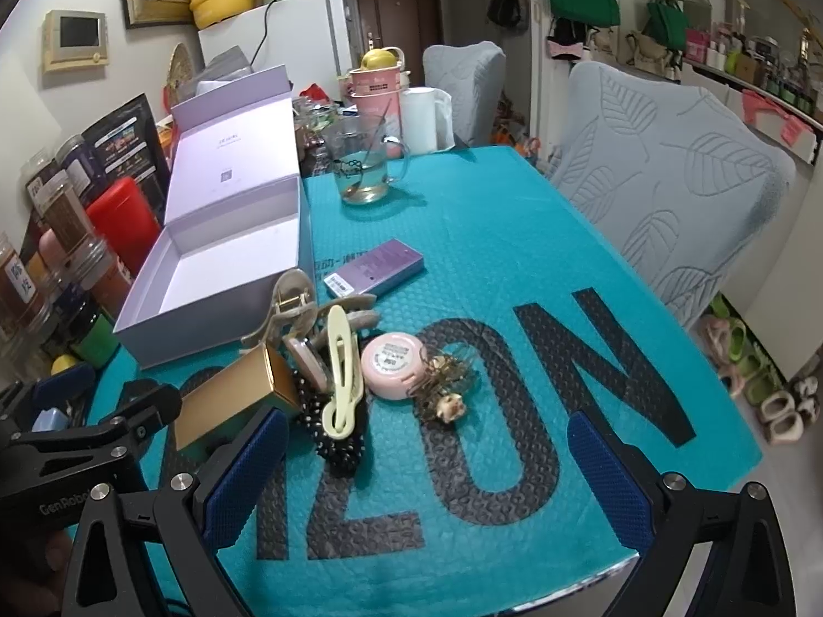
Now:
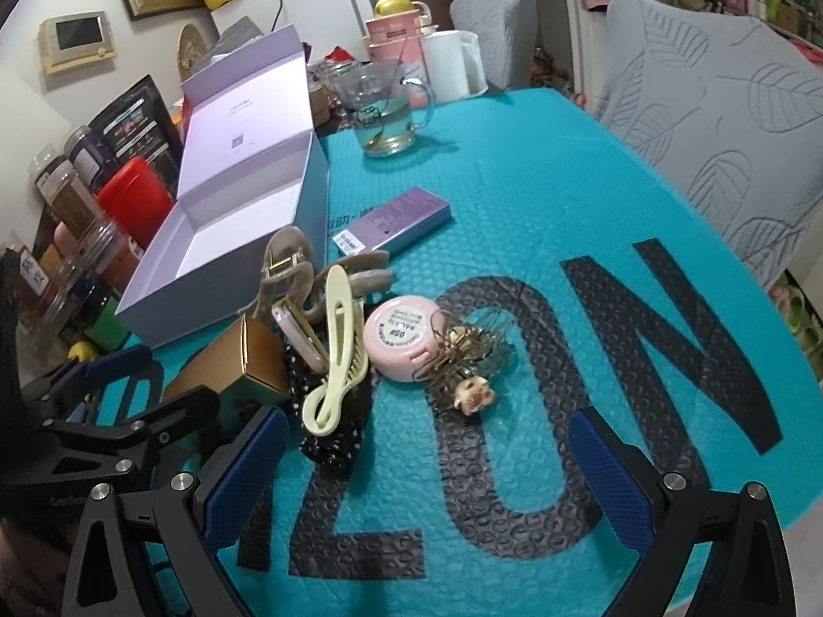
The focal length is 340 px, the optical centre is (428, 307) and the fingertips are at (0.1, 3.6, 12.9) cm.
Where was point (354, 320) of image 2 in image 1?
[352, 350]
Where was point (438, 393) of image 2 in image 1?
[422, 407]
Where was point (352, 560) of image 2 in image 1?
[363, 540]
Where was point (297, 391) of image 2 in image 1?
[309, 407]
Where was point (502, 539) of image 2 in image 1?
[480, 513]
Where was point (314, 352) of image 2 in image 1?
[323, 376]
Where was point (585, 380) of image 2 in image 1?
[533, 397]
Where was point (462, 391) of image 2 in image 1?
[443, 404]
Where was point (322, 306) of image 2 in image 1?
[323, 338]
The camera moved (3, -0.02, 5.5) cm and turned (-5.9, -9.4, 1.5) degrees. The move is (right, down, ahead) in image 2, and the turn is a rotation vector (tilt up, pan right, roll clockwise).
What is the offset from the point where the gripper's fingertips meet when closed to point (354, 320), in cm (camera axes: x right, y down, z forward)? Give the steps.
Match in image 1: (352, 350)
Lens distortion: small
Without the rotation = (352, 350) rotated by (5.9, 9.4, -1.5) degrees = (410, 315)
Disparity in x = 410 − 354 = 56 px
Pixels from centre = 410 − 428 = -18 px
Depth = (focal length × move right − pixels from centre × move ahead) / disparity = (340 × 3 − (-18) × 5.5) / 56 = (1020 − (-99)) / 56 = 1119 / 56 = 20.0 cm
Right of the camera = (x − centre x) × depth / focal length = (354 − 428) × 20.0 / 340 = -4.4 cm
Down from the camera = (y − centre y) × depth / focal length = (320 − 307) × 20.0 / 340 = 0.8 cm
Offset = (right, down, depth) − fingertips = (-4.4, 0.8, 20.0) − (0.1, 3.6, 12.9) = (-4.5, -2.8, 7.1) cm
Would the fingertips close on that exact spot? no
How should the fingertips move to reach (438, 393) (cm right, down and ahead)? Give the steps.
Match in image 1: (422, 407)
Lens distortion: small
Without the rotation = (422, 407) rotated by (5.9, 9.4, -1.5) degrees = (480, 370)
Disparity in x = 480 − 438 = 42 px
Pixels from centre = 480 − 428 = 52 px
Depth = (focal length × move right − pixels from centre × move ahead) / disparity = (340 × 3 − 52 × 5.5) / 42 = (1020 − 286) / 42 = 734 / 42 = 17.5 cm
Right of the camera = (x − centre x) × depth / focal length = (438 − 428) × 17.5 / 340 = 0.5 cm
Down from the camera = (y − centre y) × depth / focal length = (393 − 307) × 17.5 / 340 = 4.4 cm
Offset = (right, down, depth) − fingertips = (0.5, 4.4, 17.5) − (0.1, 3.6, 12.9) = (0.4, 0.8, 4.6) cm
Would the fingertips close on that exact spot? no
